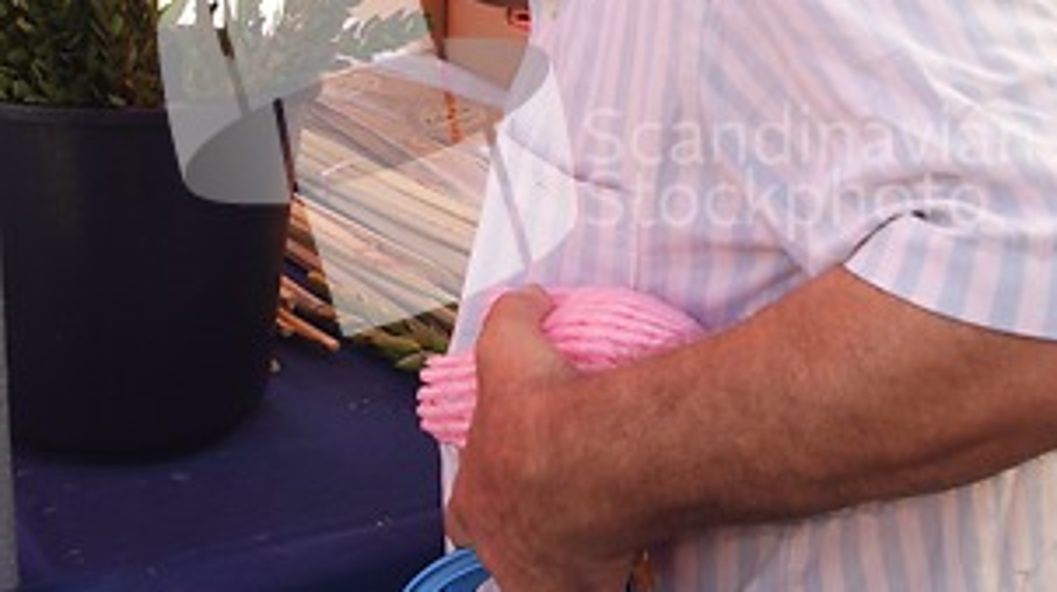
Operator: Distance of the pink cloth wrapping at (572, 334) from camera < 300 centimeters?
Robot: Yes.
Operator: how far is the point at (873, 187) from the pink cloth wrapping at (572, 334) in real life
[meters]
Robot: Around 0.201 meters.
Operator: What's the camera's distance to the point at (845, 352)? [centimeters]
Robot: Estimated at 142.3 centimeters.
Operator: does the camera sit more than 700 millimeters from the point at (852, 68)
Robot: Yes.
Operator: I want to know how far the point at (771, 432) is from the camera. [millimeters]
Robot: The camera is 1446 millimeters from the point at (771, 432).
